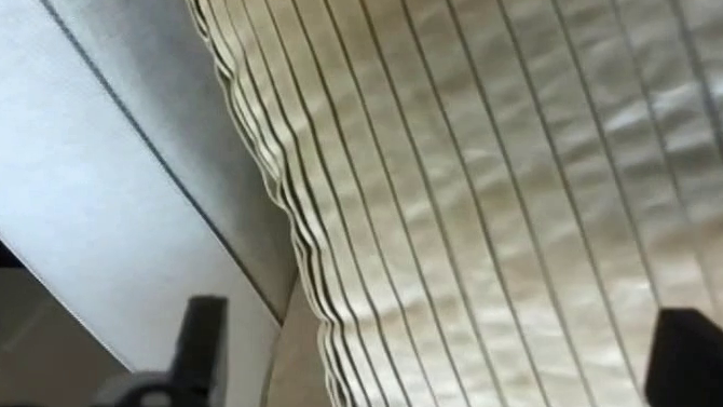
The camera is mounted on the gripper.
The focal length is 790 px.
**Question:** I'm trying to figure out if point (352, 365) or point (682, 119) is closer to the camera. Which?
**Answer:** Closer: point (682, 119)

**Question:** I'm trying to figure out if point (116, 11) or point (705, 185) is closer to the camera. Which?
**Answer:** Closer: point (705, 185)

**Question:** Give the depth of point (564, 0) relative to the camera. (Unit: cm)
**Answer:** Approximately 23 cm.

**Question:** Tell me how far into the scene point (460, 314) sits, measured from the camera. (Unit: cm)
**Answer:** Looks like 26 cm.

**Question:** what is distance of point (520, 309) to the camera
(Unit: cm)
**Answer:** It's 25 cm away.

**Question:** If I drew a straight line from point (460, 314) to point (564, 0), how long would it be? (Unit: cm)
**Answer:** 10 cm

